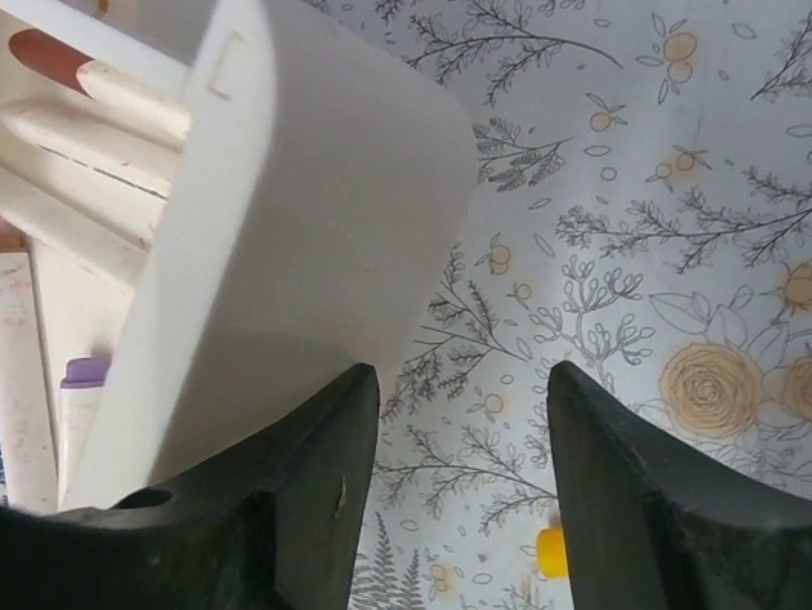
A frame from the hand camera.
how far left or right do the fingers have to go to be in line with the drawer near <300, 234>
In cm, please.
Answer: left by 2.6 centimetres
